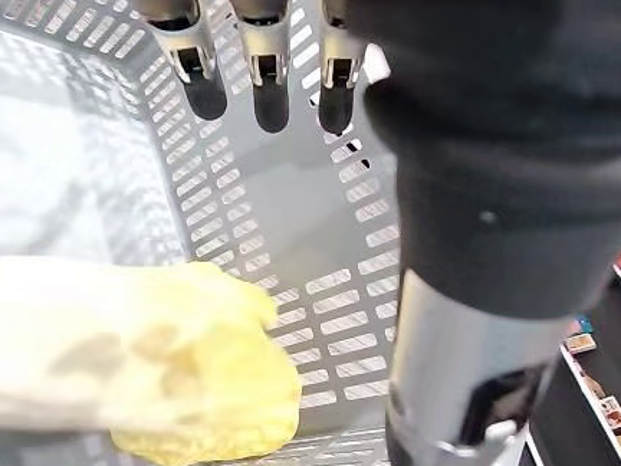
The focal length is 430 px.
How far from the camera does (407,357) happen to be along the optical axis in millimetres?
79

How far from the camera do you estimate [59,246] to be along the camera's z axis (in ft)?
0.86

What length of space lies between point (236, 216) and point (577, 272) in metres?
0.26

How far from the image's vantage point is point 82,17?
31.1 cm

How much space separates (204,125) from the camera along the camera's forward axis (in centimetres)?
32.5

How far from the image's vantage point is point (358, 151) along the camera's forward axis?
25.1 cm

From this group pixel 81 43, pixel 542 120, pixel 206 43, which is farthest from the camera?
pixel 81 43

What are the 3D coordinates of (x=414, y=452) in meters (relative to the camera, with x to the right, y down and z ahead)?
(0.020, 0.043, 0.085)

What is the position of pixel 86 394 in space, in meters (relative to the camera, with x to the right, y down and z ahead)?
(-0.095, 0.069, 0.188)

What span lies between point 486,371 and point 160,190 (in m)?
0.30

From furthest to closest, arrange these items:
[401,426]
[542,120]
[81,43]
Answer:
[81,43] → [401,426] → [542,120]

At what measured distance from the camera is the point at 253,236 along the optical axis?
300 mm

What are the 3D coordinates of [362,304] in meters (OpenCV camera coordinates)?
(0.031, 0.041, 0.252)

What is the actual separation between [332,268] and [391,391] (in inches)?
6.91

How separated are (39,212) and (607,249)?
288 mm

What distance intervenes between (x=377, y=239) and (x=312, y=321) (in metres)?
0.07

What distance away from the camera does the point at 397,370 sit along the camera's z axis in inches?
3.30

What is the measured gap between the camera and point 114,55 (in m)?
0.35

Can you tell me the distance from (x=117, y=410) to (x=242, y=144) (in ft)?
0.60

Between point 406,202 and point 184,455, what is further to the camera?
point 184,455

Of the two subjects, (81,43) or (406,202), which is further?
(81,43)

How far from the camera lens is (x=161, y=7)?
0.12 m
